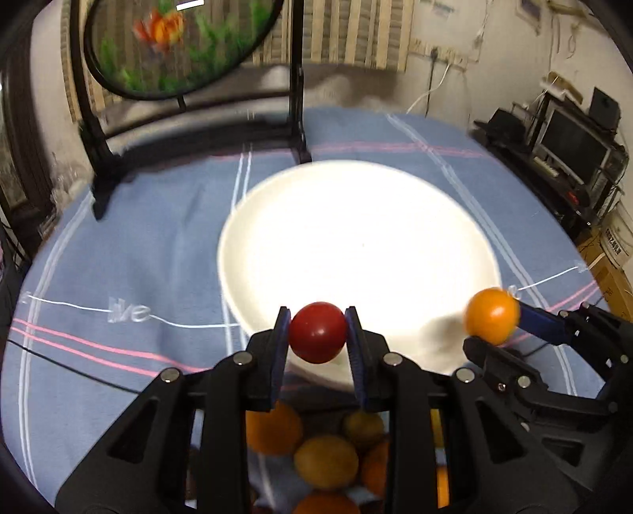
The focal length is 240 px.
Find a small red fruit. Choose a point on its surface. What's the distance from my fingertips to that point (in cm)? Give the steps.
Where the fingertips would meet: at (315, 314), depth ≈ 13.1 cm
Small red fruit: at (317, 331), depth ≈ 10.5 cm
Forward = object depth − fingertip depth = 10.5 − 13.1 = -2.6 cm
Right of the fingertips ≈ 0.1 cm
Down from the fingertips ≈ 0.1 cm
Straight-line distance = √(forward² + right² + down²) = √((-2.6)² + 0.1² + 0.1²) = 2.6 cm
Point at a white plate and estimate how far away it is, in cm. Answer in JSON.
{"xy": [356, 237], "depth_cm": 23.9}
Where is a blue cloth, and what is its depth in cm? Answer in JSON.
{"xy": [139, 276], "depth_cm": 19.3}
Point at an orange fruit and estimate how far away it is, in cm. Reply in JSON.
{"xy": [491, 314], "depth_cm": 10.6}
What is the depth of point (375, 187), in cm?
27.8
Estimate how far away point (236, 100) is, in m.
0.282
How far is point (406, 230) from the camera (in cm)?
24.7
